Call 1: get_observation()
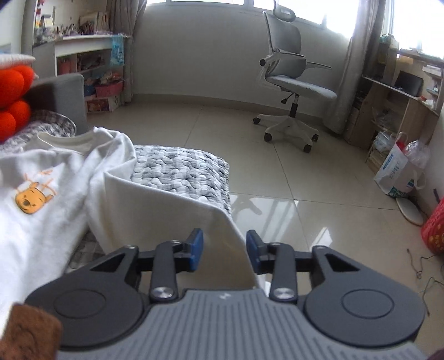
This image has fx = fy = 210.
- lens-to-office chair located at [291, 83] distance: 122.4 cm
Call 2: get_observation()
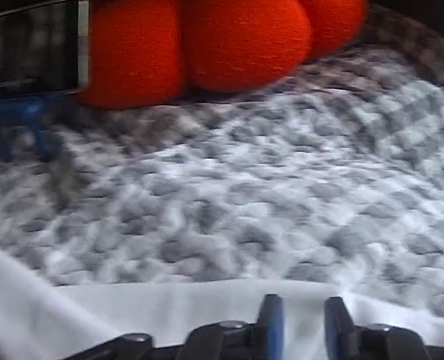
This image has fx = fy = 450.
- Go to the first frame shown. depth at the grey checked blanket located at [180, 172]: 32.5 cm
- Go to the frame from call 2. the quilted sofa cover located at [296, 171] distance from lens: 30.2 cm
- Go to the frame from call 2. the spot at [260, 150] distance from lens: 33.4 cm
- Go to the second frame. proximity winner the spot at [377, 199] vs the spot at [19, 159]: the spot at [377, 199]
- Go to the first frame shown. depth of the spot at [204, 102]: 199.8 cm
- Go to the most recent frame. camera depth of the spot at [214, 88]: 37.9 cm
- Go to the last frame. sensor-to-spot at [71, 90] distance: 34.7 cm
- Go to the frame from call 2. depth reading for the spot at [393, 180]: 28.9 cm
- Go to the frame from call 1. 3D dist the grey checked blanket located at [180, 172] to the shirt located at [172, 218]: 16.2 cm
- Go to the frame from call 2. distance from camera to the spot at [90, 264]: 25.4 cm
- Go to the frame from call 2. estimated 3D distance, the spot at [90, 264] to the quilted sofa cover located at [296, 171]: 14.8 cm
